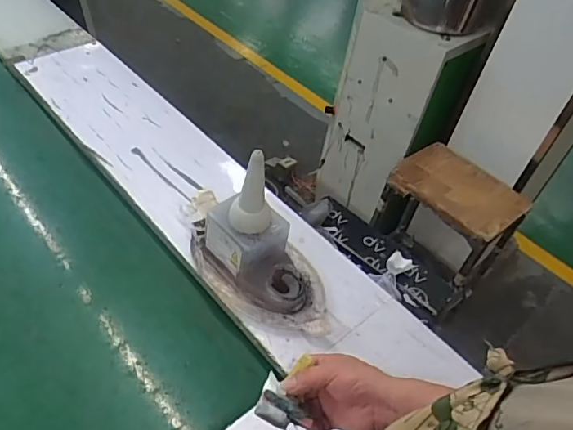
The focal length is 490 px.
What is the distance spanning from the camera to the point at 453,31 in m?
1.487

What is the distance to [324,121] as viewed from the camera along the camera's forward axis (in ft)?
9.236

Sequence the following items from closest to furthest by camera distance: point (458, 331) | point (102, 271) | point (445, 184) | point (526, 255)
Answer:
point (102, 271) < point (445, 184) < point (458, 331) < point (526, 255)

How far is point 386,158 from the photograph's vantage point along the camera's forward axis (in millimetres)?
1814

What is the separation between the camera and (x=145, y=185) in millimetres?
1049

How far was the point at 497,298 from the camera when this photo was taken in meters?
2.109

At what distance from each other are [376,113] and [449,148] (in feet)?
0.844

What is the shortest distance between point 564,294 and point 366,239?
137.9 cm

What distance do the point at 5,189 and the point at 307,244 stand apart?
0.735m

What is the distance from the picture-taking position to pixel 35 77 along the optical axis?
4.249 ft

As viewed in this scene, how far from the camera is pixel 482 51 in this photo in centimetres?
148.6

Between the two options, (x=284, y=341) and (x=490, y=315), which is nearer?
(x=284, y=341)

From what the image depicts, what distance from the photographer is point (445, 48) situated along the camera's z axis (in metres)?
1.435

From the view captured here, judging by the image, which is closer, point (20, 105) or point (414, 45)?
point (20, 105)

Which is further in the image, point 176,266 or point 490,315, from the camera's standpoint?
point 490,315

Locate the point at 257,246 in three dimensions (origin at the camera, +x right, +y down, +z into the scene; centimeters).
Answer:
(-4.8, 5.2, 80.9)

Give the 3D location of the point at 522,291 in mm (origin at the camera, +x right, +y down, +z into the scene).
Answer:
(988, 321, 2151)

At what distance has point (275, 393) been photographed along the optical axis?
57.7 cm

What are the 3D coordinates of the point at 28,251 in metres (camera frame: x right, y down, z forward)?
(-0.522, 0.074, 0.959)

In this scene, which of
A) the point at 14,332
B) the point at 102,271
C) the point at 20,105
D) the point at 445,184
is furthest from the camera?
the point at 445,184

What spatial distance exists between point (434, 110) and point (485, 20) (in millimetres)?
296

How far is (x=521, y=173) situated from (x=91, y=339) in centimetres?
132.4

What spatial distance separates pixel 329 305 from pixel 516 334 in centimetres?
132.8
